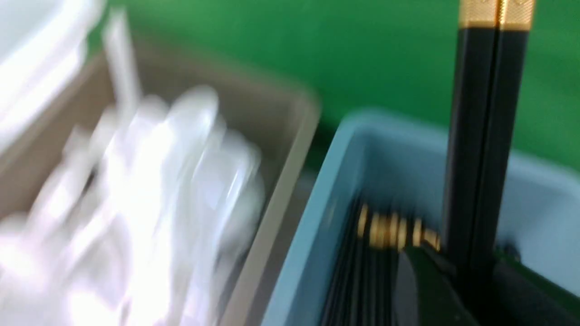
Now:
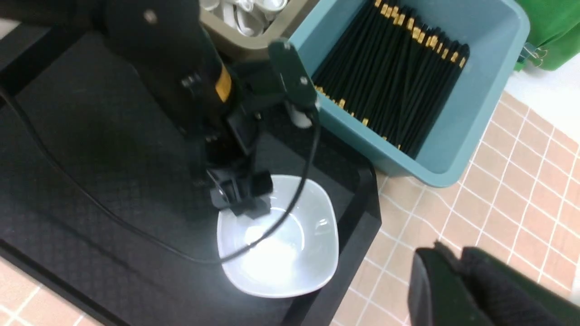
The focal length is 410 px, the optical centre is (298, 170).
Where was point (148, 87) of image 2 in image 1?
moved
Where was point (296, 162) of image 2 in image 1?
out of view
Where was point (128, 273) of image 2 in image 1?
out of view
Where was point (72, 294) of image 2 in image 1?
out of view
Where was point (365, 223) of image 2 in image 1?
out of view
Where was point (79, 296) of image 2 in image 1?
out of view
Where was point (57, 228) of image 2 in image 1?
out of view
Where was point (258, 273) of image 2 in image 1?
out of view
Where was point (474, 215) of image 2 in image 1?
out of view
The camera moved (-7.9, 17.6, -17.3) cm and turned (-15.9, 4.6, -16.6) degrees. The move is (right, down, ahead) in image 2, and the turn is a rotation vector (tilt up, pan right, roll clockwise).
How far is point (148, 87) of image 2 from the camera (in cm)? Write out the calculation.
Same point in image 1: it moved, so can't triangulate
Depth ≈ 27.0 cm
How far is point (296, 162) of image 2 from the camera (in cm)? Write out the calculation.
Same point in image 1: out of view, so can't triangulate
Depth ≈ 49.0 cm
